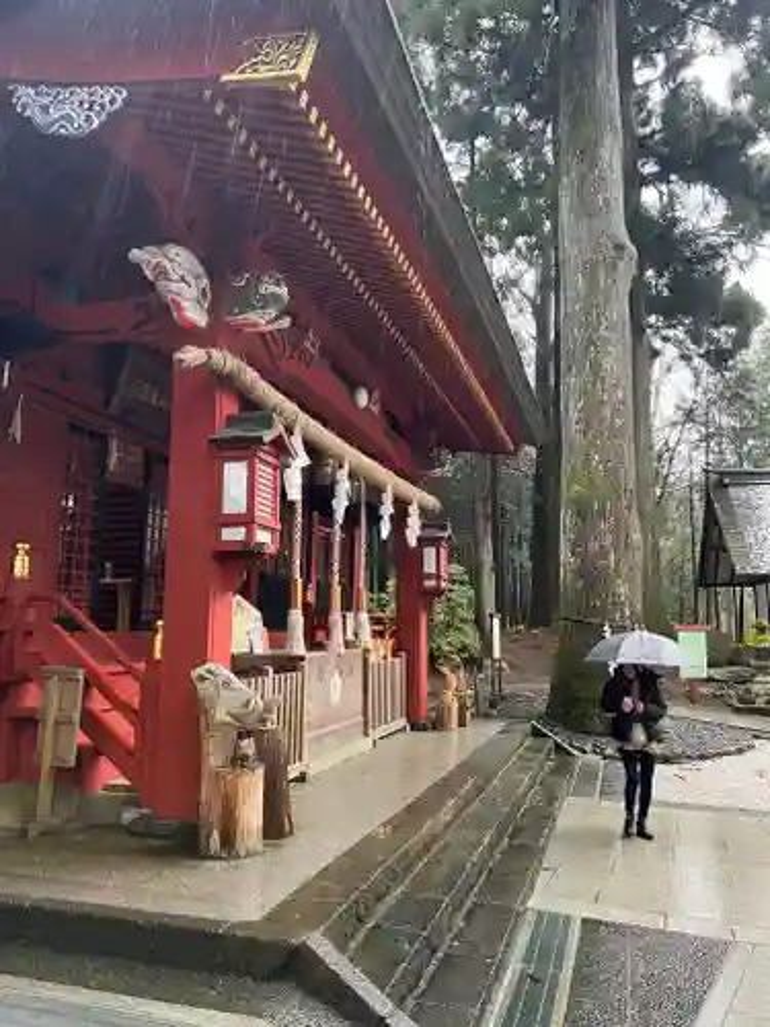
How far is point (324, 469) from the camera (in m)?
6.70
